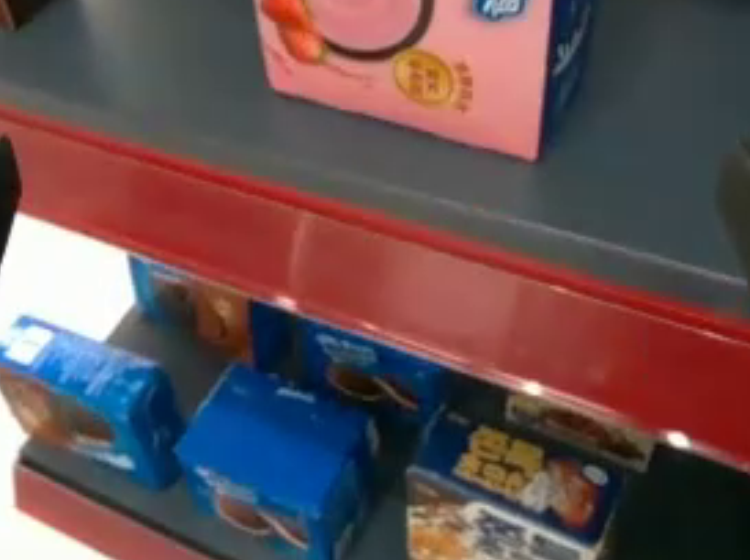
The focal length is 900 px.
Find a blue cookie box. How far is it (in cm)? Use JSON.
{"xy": [276, 451], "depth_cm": 56.6}
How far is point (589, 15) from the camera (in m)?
0.271
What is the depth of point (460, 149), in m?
0.276
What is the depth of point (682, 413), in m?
0.241
